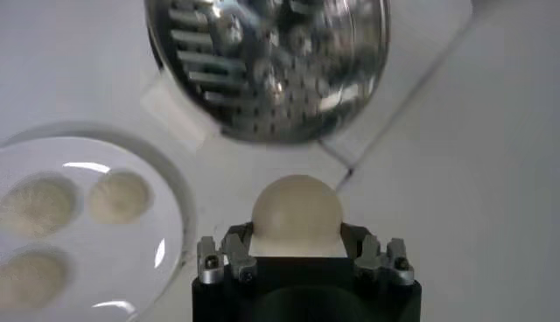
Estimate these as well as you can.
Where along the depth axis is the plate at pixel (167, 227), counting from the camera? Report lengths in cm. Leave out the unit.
51.0
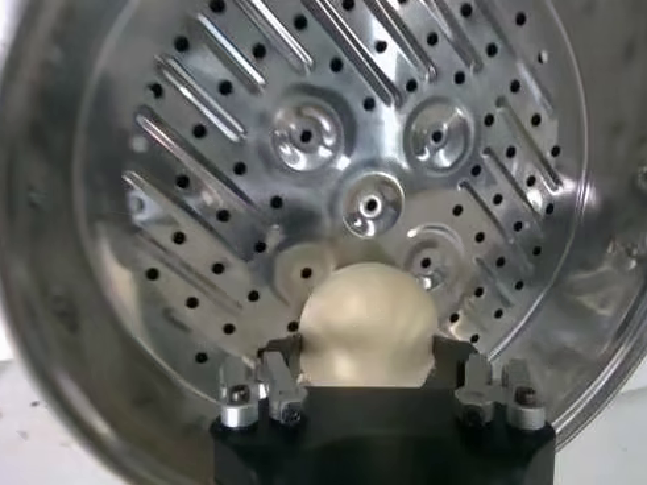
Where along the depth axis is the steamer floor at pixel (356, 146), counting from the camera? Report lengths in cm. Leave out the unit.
22.0
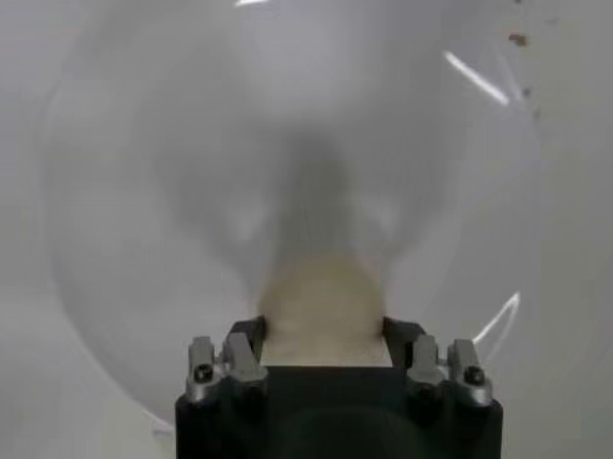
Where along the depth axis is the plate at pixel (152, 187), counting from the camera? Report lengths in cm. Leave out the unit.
25.6
